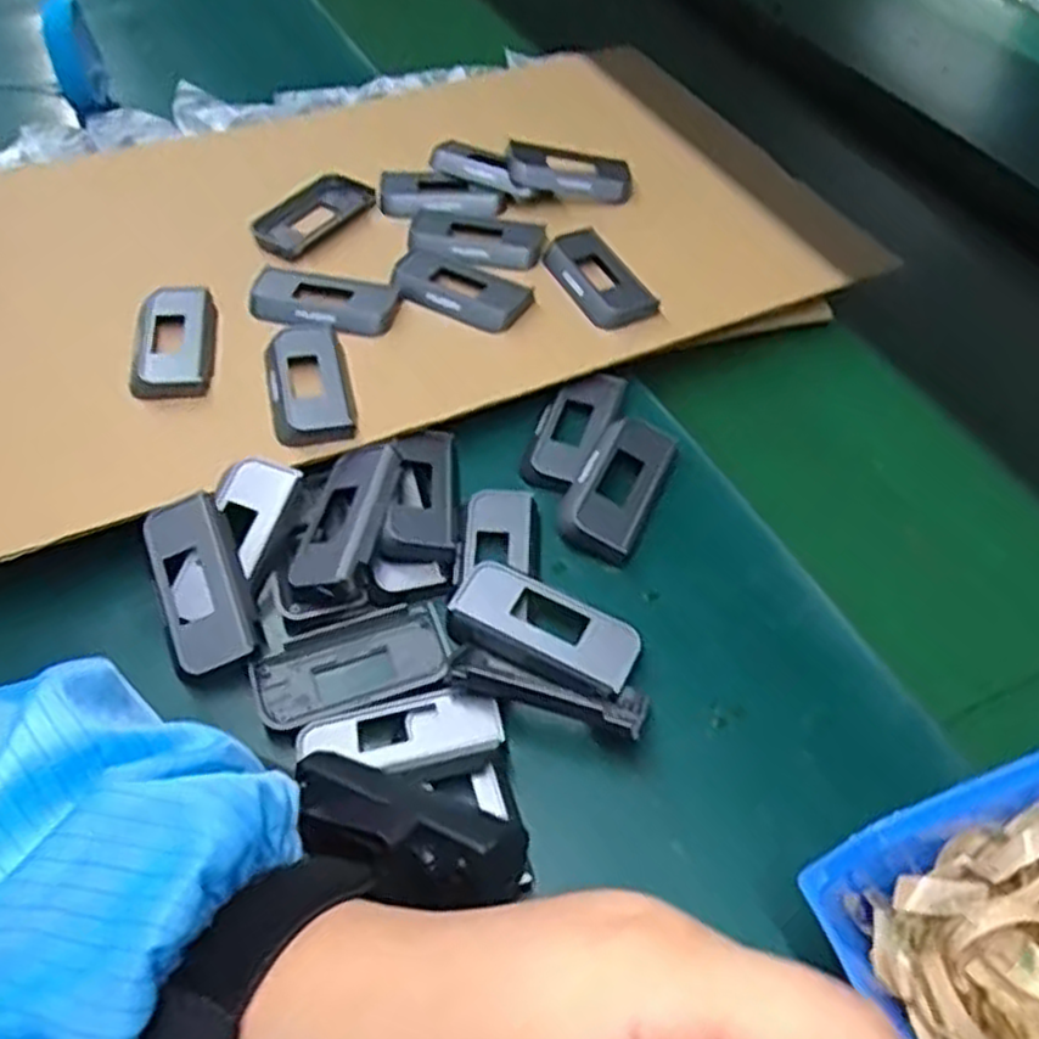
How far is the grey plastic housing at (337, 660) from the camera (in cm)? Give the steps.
Endpoints: (255, 697), (446, 636)
True size ≈ 7.9 cm
Apparent size = √((446 − 255)² + (697 − 636)²) = 201 px
Focal length ≈ 920 px
Distance from the camera = focal length × true size ÷ apparent size = 920 × 7.9 ÷ 201 = 36.2 cm
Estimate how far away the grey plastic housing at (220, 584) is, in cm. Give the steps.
Endpoints: (181, 500), (223, 666)
True size ≈ 6.8 cm
Apparent size = √((223 − 181)² + (666 − 500)²) = 171 px
Distance from the camera = focal length × true size ÷ apparent size = 920 × 6.8 ÷ 171 = 36.6 cm
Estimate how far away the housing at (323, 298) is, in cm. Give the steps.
Endpoints: (250, 292), (395, 313)
True size ≈ 7.6 cm
Apparent size = √((395 − 250)² + (313 − 292)²) = 147 px
Distance from the camera = focal length × true size ÷ apparent size = 920 × 7.6 ÷ 147 = 47.6 cm
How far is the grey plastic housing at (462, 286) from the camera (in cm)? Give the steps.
Endpoints: (395, 267), (521, 316)
True size ≈ 7.2 cm
Apparent size = √((521 − 395)² + (316 − 267)²) = 135 px
Distance from the camera = focal length × true size ÷ apparent size = 920 × 7.2 ÷ 135 = 49.1 cm
